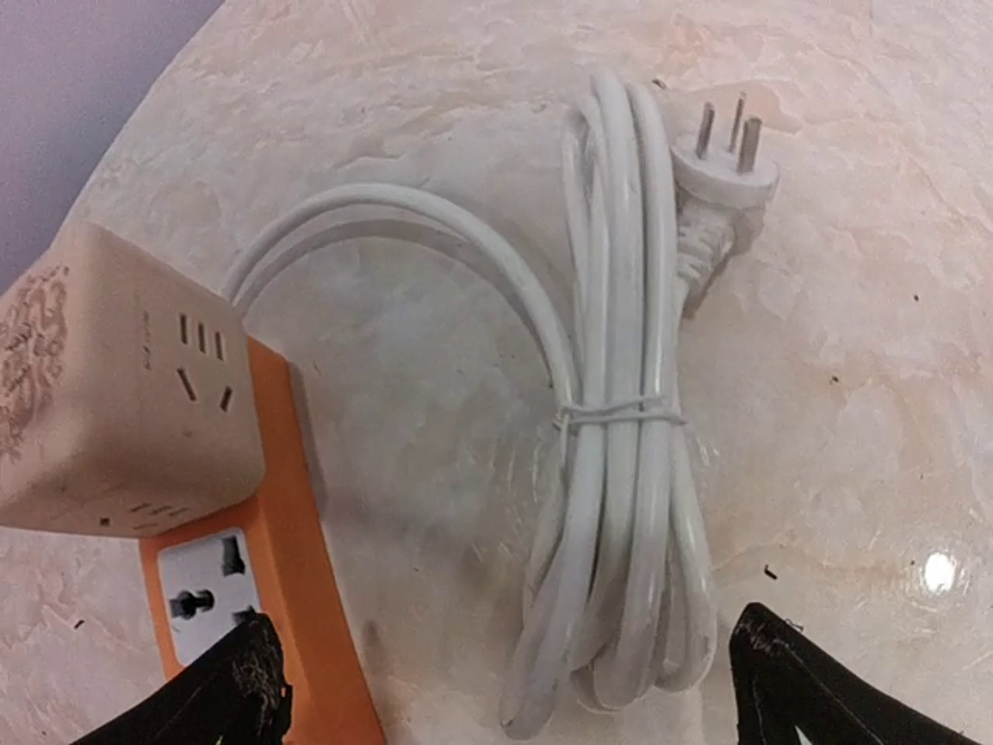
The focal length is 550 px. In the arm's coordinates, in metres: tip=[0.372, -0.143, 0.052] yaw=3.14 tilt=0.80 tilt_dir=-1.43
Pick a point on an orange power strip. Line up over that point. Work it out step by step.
Orange power strip: at (281, 523)
Spot straight below the gripper: (531, 617)
Error right in the image ≈ -0.063 m
Error up in the image ≈ 0.025 m
Image right, in the arm's axes = (cos(yaw), sin(yaw)) = (cos(3.14), sin(3.14)) = (-1.000, 0.002)
Image up, in the arm's axes = (-sin(yaw), cos(yaw)) = (-0.002, -1.000)
Move = error right × image right + error up × image up = -0.063 × (-1.000, 0.002) + 0.025 × (-0.002, -1.000) = (0.063, -0.025) m
Target = tip + move = (0.372, -0.143) + (0.063, -0.025) = (0.435, -0.168) m
Distance to move = √(0.063² + (-0.025)²) = 0.068 m
Lined up before the move (within 0.02 m)? 0.068 ≥ 0.02, so no
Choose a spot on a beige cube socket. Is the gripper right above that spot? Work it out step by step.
Beige cube socket: at (129, 422)
Spot straight below the gripper: (531, 617)
Error right in the image ≈ -0.064 m
Error up in the image ≈ 0.038 m
Image right, in the arm's axes = (cos(yaw), sin(yaw)) = (cos(3.14), sin(3.14)) = (-1.000, 0.002)
Image up, in the arm's axes = (-sin(yaw), cos(yaw)) = (-0.002, -1.000)
Move = error right × image right + error up × image up = -0.064 × (-1.000, 0.002) + 0.038 × (-0.002, -1.000) = (0.064, -0.038) m
Target = tip + move = (0.372, -0.143) + (0.064, -0.038) = (0.436, -0.181) m
Distance to move = √(0.064² + (-0.038)²) = 0.074 m
Lined up (within 0.02 m)? 0.074 ≥ 0.02, so no
